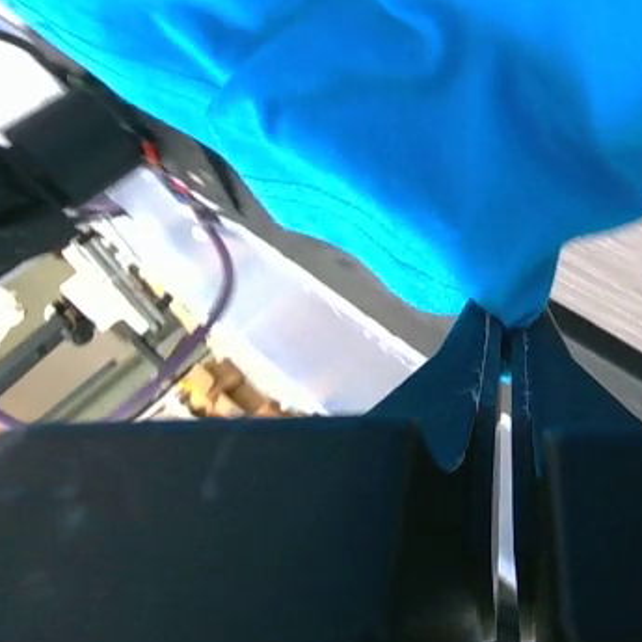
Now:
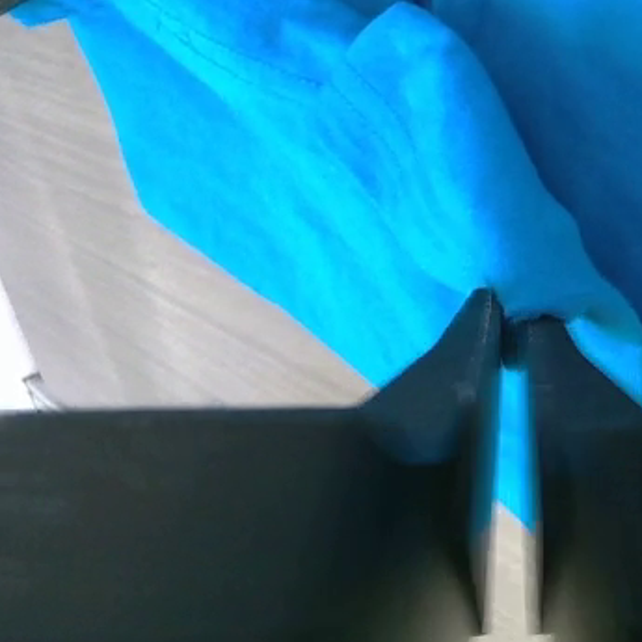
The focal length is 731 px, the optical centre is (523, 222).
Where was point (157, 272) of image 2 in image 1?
out of view
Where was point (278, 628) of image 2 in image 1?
on the gripper
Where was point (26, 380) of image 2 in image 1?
out of view
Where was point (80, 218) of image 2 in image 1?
out of view
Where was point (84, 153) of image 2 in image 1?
out of view
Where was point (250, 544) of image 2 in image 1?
on the gripper
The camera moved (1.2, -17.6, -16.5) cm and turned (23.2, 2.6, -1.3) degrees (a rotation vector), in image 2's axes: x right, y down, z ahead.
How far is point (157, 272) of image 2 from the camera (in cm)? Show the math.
In image 1: out of view, so can't triangulate
Depth by eye ≈ 41.4 cm
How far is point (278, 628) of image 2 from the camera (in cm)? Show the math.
In image 1: it moves with the camera, so can't triangulate
Depth by eye ≈ 3.5 cm
